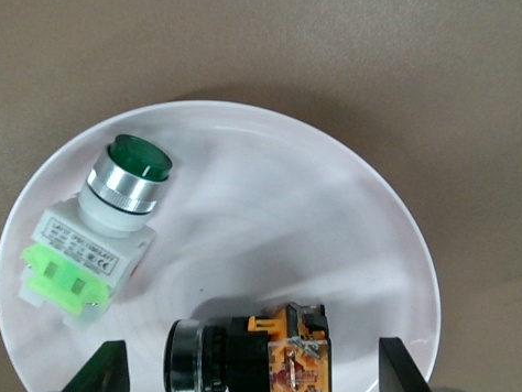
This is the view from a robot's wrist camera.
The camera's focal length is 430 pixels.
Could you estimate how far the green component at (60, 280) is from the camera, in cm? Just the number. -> 16.2
